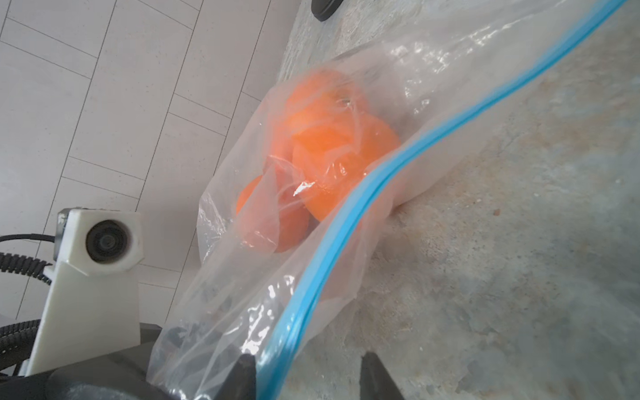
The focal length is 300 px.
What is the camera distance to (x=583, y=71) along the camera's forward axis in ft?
0.49

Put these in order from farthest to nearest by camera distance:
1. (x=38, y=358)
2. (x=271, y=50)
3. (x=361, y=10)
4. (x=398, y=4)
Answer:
1. (x=271, y=50)
2. (x=361, y=10)
3. (x=398, y=4)
4. (x=38, y=358)

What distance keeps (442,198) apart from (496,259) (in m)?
0.05

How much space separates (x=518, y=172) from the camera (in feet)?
0.54

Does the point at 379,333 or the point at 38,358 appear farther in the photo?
the point at 379,333

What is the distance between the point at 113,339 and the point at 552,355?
21.9 centimetres

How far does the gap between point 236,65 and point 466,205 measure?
1.959 feet

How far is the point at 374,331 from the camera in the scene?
21.7 cm

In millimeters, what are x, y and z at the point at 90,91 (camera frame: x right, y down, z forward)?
(-429, -189, 533)

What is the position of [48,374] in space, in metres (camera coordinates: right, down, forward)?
(-0.126, 0.075, 0.134)

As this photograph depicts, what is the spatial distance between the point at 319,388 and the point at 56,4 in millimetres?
690

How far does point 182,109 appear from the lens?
0.61 m

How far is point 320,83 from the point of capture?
8.30 inches

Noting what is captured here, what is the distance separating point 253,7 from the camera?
632 mm

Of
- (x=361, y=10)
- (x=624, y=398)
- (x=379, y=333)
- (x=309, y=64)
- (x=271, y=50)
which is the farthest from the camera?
(x=271, y=50)

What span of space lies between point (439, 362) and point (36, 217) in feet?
2.30

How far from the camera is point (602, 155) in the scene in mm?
135

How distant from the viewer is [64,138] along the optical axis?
53.0 centimetres

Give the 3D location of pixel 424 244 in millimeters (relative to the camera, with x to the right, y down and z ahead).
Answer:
(68, 28, 201)

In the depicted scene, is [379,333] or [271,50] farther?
[271,50]

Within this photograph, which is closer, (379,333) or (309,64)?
(379,333)

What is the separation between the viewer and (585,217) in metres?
0.14

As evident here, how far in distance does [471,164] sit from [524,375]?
0.344ft
